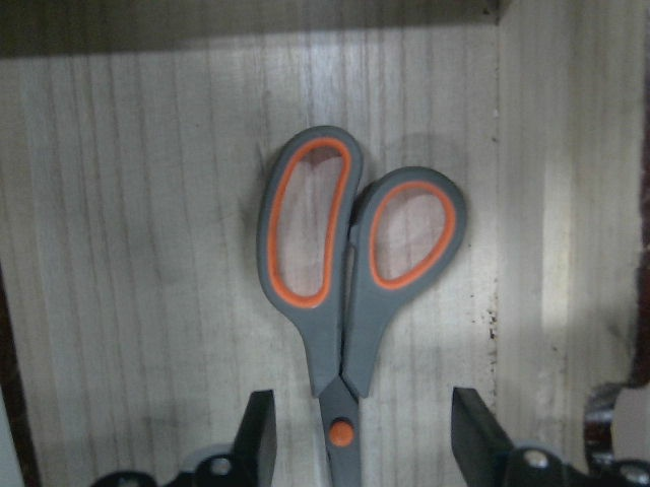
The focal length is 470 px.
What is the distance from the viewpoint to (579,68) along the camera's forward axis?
164 millimetres

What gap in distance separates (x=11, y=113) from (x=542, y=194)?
221 millimetres

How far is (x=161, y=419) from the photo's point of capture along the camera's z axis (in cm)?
22.3

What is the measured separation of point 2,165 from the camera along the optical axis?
202mm

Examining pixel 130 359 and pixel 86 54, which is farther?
pixel 130 359

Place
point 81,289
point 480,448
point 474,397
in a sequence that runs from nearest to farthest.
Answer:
point 480,448 → point 474,397 → point 81,289

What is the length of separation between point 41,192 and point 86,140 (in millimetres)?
31

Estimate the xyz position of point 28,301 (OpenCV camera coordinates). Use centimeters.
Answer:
(-13.5, 2.6, 21.3)

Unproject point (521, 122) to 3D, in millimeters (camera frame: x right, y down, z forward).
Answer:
(80, -50, 194)

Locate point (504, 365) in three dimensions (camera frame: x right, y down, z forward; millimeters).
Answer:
(80, 55, 214)

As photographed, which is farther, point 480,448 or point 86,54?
point 86,54

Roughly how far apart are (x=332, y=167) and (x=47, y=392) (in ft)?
0.550

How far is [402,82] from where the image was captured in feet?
0.660

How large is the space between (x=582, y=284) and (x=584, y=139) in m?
0.051

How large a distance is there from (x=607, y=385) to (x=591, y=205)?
0.061 metres

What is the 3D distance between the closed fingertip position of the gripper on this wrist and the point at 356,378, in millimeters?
51

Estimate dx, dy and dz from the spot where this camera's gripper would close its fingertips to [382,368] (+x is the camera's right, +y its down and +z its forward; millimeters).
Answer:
(14, 2, 64)

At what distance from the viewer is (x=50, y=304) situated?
0.213 metres

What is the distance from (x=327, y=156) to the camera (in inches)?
7.96

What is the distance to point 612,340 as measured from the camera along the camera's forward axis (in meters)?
0.154

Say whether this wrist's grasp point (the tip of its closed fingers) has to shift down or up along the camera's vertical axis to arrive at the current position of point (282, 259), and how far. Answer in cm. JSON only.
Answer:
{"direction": "up", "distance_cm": 5.1}

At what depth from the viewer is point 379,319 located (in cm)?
20.8

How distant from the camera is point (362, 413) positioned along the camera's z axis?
0.228 meters

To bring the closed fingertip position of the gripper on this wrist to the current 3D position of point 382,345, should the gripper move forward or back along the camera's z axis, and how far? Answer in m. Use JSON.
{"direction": "forward", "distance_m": 0.062}

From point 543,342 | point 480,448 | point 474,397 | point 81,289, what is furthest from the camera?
point 81,289

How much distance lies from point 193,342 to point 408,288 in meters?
0.102

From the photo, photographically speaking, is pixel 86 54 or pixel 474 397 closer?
pixel 474 397
